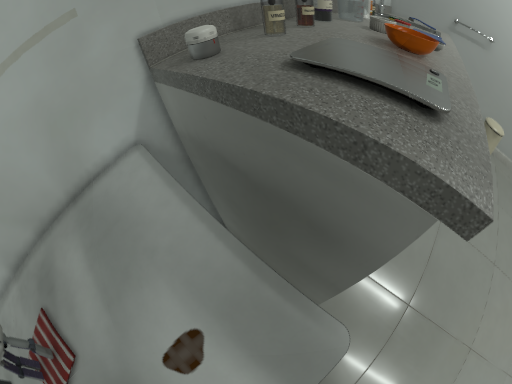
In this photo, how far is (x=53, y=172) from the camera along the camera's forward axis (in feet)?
1.049

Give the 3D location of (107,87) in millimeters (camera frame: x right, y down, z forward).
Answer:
(-329, -231, 337)

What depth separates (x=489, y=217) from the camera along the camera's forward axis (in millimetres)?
89

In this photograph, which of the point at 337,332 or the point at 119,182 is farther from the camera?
the point at 119,182

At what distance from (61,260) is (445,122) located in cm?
68.4

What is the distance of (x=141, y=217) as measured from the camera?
1.084 ft

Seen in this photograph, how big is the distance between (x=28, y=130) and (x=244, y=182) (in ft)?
1.654

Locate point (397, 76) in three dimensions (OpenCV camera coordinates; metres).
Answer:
(0.171, -0.140, 0.183)

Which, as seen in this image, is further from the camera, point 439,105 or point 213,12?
point 213,12

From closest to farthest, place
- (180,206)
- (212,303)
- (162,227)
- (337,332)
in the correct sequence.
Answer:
(337,332), (212,303), (162,227), (180,206)

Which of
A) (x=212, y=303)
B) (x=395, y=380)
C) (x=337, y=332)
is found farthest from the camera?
(x=395, y=380)

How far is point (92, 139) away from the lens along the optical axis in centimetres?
37.1

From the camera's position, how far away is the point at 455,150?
0.130 m

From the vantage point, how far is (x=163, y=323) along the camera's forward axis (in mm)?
223

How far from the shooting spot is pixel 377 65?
20.3 cm

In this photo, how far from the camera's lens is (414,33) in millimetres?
312

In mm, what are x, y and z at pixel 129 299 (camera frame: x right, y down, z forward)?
(-191, 162, 244)

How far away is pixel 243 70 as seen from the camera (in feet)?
0.845

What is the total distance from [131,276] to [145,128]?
14.65 inches

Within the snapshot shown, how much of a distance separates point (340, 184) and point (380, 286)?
3.066 ft

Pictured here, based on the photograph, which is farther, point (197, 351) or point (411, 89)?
point (197, 351)

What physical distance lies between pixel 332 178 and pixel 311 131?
0.196ft

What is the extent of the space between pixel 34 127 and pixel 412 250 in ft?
5.087
